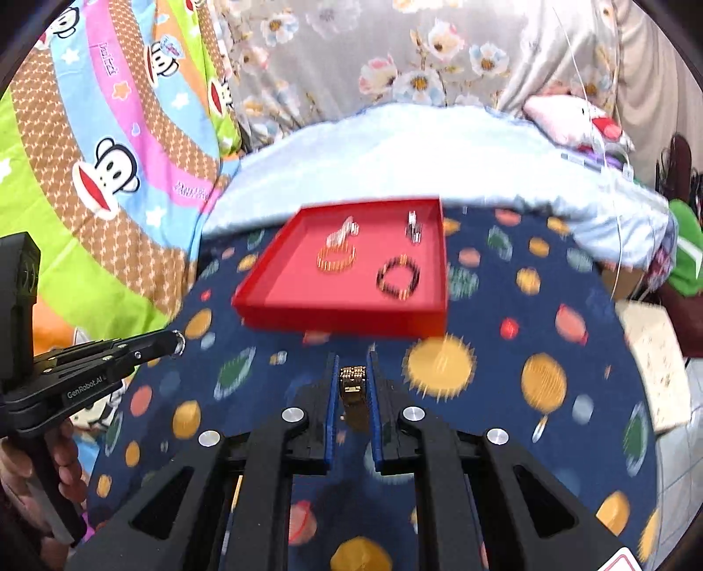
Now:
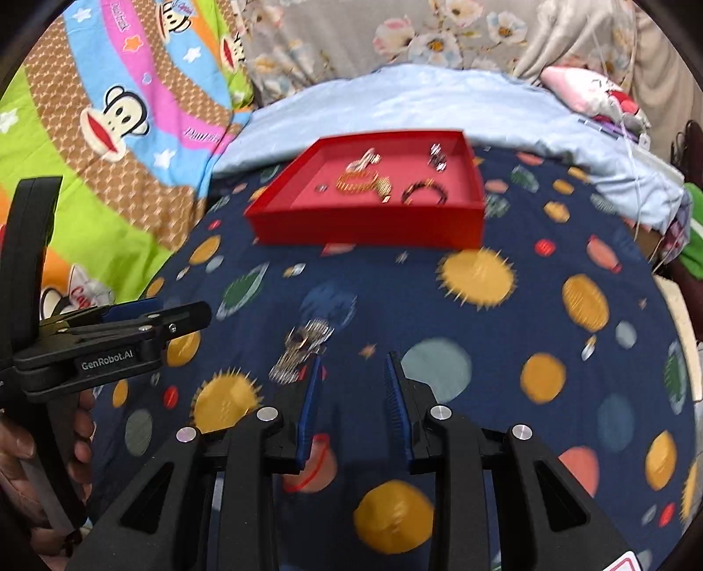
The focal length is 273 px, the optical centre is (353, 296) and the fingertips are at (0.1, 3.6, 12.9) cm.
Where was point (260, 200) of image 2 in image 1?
[245, 286]
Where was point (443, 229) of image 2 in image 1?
[409, 322]
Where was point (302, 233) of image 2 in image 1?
[284, 321]
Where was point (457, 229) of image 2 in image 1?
[422, 322]
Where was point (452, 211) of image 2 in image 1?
[415, 313]
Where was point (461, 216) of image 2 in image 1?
[423, 316]
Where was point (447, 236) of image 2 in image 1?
[413, 328]
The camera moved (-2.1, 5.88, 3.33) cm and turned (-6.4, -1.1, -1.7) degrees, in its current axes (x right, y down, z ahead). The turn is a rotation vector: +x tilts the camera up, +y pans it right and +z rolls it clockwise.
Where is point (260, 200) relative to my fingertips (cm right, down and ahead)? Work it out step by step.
In image 1: (245, 286)
Lens distortion: too large to triangulate
Depth by eye ≈ 28.9 cm
Right of the camera ≈ -10.7 cm
Down from the camera ≈ -11.0 cm
From the fingertips = (right, down, depth) - fingertips = (-10.7, -11.0, 28.9) - (0.1, 3.6, 12.9) = (-10.8, -14.6, 16.0) cm
Between the fingers? no
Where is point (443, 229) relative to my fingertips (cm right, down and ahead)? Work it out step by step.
In image 1: (409, 322)
Lens distortion: too large to triangulate
Depth by eye ≈ 22.4 cm
Right of the camera ≈ 7.9 cm
Down from the camera ≈ -5.9 cm
From the fingertips = (right, down, depth) - fingertips = (7.9, -5.9, 22.4) - (0.1, 3.6, 12.9) = (7.8, -9.5, 9.5) cm
Between the fingers? no
